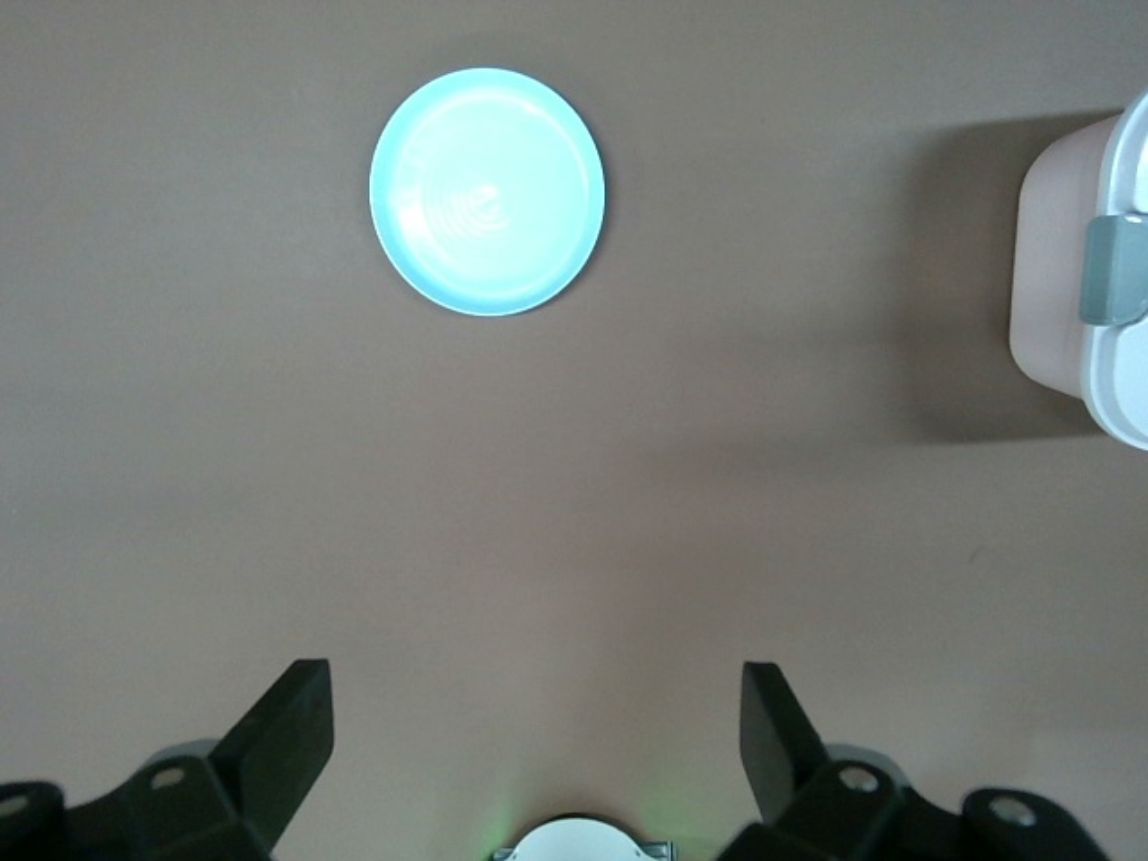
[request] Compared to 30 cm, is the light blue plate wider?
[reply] No
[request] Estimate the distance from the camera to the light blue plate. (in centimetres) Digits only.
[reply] 55.0
